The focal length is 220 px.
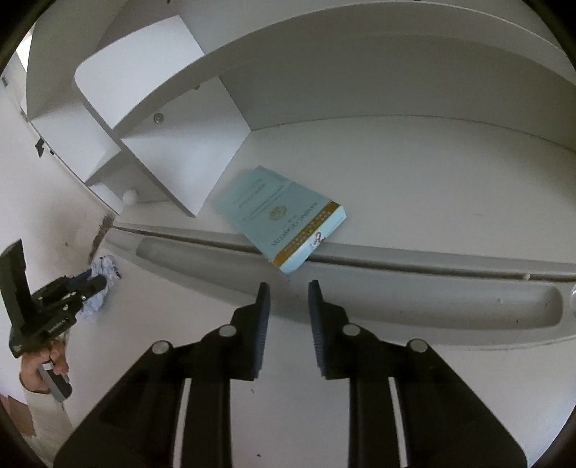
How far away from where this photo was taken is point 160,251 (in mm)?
241

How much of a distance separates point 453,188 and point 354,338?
0.164 metres

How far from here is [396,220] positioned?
0.515ft

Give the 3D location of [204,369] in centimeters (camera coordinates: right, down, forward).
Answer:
(-2.7, 4.3, 5.8)

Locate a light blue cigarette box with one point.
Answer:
(284, 216)

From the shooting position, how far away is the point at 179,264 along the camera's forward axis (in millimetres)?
216

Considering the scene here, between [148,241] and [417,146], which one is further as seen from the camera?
[148,241]

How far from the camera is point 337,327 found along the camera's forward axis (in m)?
0.081

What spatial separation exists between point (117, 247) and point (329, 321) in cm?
38.0

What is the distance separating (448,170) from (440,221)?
61 millimetres

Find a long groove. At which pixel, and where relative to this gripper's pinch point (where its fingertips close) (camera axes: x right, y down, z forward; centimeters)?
[395, 287], offset (6.9, -0.2, 0.2)

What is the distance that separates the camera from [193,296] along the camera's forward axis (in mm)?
186

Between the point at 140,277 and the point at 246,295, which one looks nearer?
the point at 246,295

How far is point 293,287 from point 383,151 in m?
0.159

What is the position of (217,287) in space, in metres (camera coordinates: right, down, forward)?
(-0.062, 0.045, 0.183)

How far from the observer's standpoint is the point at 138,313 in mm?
199

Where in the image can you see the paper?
(104, 268)

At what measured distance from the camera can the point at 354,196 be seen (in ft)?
0.599

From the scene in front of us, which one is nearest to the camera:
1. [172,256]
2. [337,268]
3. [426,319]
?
[426,319]

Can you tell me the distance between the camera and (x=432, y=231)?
141 mm
